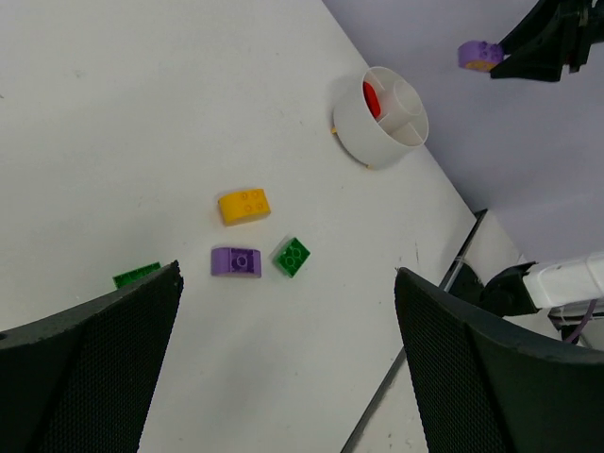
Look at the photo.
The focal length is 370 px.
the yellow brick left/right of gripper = left
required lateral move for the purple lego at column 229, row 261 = left
